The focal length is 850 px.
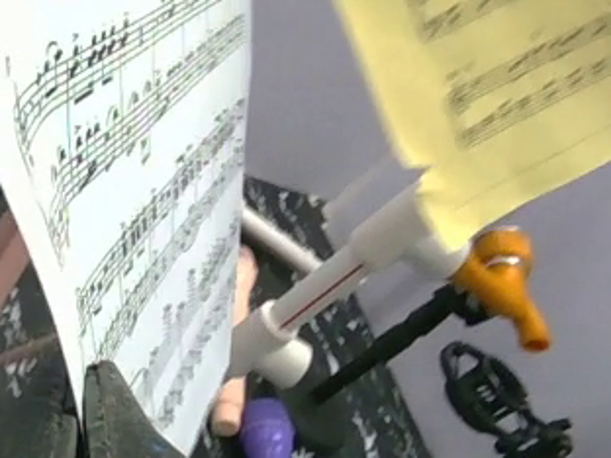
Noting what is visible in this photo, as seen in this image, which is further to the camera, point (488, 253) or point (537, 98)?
point (488, 253)

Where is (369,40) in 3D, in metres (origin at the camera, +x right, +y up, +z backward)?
(0.019, 0.063, -0.301)

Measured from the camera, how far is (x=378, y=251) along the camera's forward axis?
58.1cm

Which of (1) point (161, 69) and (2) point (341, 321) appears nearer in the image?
(1) point (161, 69)

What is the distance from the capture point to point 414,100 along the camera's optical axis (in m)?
0.313

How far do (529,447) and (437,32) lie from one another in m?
0.543

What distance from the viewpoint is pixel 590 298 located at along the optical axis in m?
0.975

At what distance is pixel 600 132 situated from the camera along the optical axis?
34.0cm

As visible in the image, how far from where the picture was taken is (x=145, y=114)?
150mm

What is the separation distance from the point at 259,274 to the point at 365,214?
0.851ft

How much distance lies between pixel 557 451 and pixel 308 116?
529mm

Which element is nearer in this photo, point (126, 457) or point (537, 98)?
point (126, 457)

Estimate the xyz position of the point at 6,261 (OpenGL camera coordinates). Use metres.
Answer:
(-0.146, -0.015, -0.398)

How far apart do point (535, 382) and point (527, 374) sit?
0.042 ft

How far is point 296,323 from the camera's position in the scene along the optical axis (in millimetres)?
627

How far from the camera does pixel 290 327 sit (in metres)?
0.628

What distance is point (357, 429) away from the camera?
94.5 centimetres

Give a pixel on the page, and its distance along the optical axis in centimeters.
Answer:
(141, 89), 14.7 centimeters
